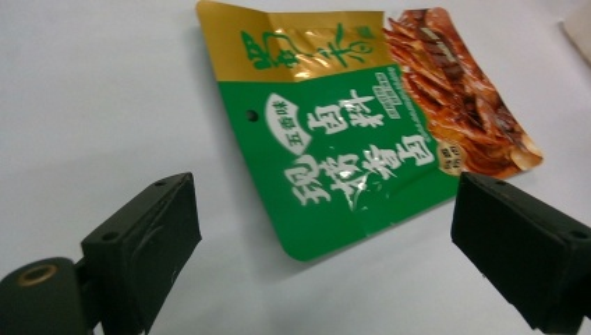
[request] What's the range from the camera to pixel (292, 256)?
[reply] 13.6 centimeters.
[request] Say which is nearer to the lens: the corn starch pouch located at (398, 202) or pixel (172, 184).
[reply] Not in this picture.
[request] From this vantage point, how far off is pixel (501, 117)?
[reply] 22.7 centimeters.
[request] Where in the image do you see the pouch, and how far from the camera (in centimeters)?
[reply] (342, 131), 17.9 centimeters
